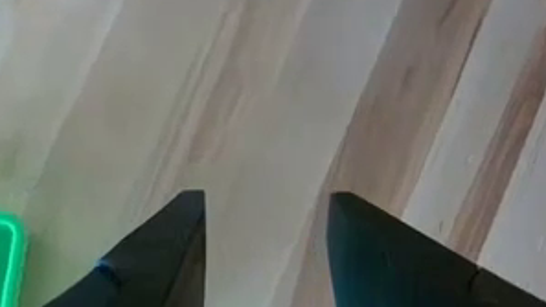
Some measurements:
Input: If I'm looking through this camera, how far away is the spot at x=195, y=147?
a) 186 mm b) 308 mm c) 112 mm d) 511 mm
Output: b) 308 mm
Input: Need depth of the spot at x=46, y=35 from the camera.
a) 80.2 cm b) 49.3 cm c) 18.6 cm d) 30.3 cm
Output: d) 30.3 cm
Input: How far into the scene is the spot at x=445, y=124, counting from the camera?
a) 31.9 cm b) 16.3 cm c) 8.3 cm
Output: a) 31.9 cm
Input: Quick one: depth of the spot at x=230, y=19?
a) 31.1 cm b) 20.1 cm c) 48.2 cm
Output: a) 31.1 cm
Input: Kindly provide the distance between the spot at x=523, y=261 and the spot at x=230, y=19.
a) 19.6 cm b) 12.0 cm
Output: a) 19.6 cm
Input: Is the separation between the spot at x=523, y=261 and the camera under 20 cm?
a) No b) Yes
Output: a) No
